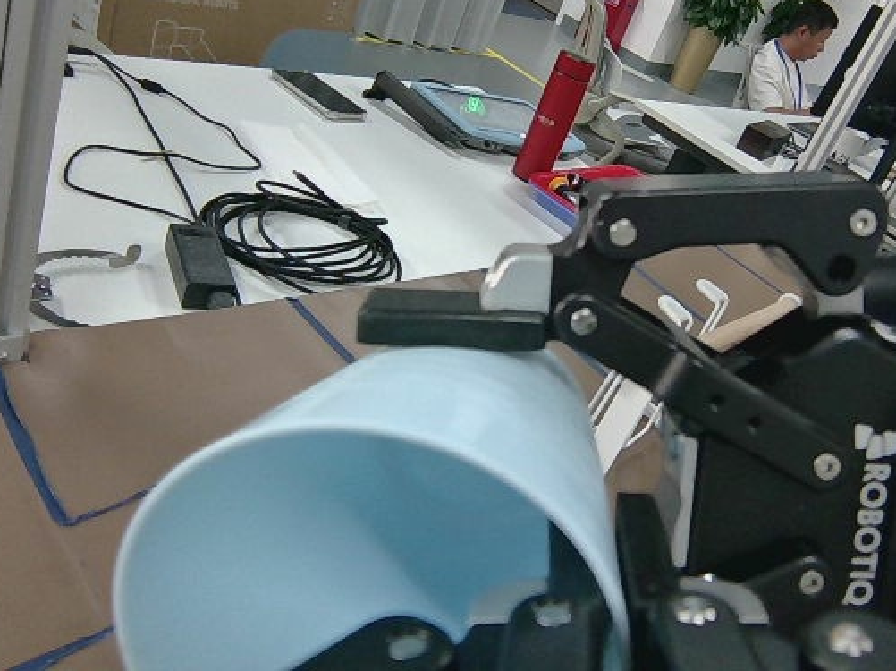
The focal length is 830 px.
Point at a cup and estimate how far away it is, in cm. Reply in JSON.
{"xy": [385, 492], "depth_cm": 18.1}
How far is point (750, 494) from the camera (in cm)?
17.2
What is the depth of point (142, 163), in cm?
97.0
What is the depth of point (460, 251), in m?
1.084
